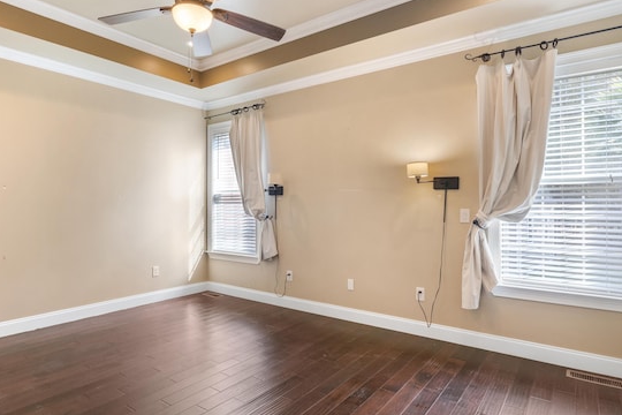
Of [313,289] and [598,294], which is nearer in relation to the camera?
[598,294]

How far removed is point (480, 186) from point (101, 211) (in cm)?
425

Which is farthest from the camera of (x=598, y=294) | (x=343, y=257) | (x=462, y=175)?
(x=343, y=257)

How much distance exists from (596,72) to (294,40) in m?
2.73

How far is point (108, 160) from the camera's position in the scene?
4.42m

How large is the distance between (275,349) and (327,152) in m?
2.32

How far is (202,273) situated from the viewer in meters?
5.54

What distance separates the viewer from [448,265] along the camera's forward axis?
350 cm

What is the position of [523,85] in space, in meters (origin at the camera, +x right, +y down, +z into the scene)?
(1.76, -1.01, 3.07)

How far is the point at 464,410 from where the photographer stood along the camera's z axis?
2.30 metres

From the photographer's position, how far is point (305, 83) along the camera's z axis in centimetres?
450

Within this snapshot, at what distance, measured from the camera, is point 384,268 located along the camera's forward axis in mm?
3889

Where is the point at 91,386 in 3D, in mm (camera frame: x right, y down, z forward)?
(-1614, 1318, 2551)

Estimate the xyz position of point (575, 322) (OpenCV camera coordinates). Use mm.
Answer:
(2138, 932, 2934)

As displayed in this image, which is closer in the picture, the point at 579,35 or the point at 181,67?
the point at 579,35

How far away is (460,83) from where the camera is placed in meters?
3.48

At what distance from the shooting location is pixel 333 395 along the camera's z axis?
8.03 feet

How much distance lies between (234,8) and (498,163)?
284 centimetres

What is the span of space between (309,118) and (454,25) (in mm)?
1884

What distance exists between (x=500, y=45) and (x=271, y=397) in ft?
11.4

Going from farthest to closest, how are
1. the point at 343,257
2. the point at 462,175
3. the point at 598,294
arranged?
the point at 343,257
the point at 462,175
the point at 598,294

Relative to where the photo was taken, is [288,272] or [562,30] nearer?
[562,30]

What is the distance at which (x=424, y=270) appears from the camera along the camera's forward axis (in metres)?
3.63
